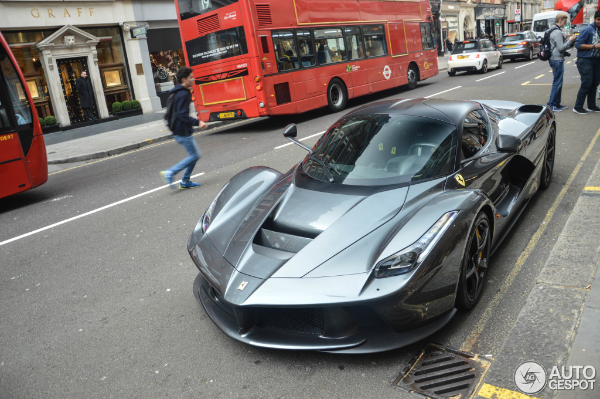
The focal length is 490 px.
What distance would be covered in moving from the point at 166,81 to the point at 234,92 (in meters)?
10.9

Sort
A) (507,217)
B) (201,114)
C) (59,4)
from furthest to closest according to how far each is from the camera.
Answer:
(59,4) → (201,114) → (507,217)

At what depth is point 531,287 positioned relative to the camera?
351 cm

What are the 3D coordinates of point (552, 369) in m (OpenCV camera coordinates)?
(1.32, 0.89, 2.57)

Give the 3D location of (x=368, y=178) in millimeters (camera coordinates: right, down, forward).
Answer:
(495, -155, 3574)

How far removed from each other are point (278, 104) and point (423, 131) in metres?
9.09

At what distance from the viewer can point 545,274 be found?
3.51 meters

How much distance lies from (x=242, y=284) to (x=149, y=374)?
2.62ft

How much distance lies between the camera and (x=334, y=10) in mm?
14266

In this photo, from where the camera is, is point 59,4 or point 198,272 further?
point 59,4

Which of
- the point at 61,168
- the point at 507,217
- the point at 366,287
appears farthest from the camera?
the point at 61,168

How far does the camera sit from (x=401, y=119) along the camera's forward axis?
3.89m

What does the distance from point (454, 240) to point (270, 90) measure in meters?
9.96

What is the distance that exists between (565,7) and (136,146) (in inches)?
1911

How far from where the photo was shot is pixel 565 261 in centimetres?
364

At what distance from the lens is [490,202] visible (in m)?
3.40

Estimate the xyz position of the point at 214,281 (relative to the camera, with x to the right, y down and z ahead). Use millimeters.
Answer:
(-514, 493, 2949)

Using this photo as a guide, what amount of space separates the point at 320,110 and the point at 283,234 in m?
12.8

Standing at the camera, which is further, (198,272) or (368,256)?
(198,272)

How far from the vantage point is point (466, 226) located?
119 inches

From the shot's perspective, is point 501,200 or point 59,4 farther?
point 59,4

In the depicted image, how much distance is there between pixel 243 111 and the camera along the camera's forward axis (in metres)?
12.5

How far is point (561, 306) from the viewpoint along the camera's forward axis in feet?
10.2
